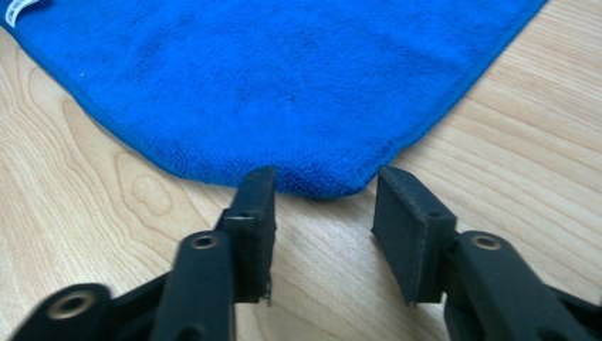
> How far from the camera would you say the point at 386,138 is? Roughly is fine.
11cm
> In this image, which is closer: the point at 438,255 or the point at 342,201?
The point at 438,255
> From the point at 342,201, how far is the point at 438,255? Roughly is fine.
5cm
> Give me the range from the camera to the point at 237,71. Roughly is fine.
15cm
> Measure how much further back the point at 81,49 is relative to the point at 335,168. Roughly is fine.
8cm
> Kindly provide the distance between the point at 81,49 and the point at 368,93. Roughly is fine.
17cm
> Is the point at 368,93 at less than 20cm from the camera? Reply YES or NO.
YES
> Estimate how far the point at 335,168 lies from the point at 386,138 in the physical scene. Roughly is fine.
2cm
